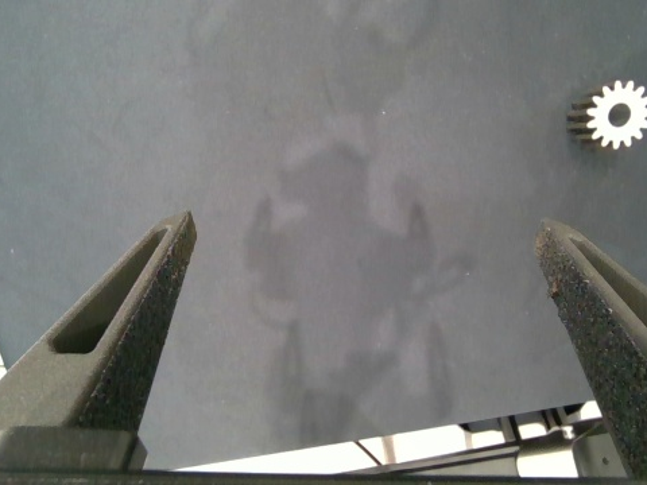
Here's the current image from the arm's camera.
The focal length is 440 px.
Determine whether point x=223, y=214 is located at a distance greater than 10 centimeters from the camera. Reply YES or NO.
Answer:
YES.
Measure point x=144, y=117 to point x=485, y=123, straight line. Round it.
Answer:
24 centimeters.
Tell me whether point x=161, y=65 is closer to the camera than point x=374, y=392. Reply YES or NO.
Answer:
YES.
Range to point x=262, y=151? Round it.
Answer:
31 centimeters.
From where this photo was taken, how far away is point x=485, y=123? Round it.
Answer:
30 centimeters.
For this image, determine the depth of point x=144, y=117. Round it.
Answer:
30 centimeters.
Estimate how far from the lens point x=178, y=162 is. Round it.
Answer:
31 centimeters.
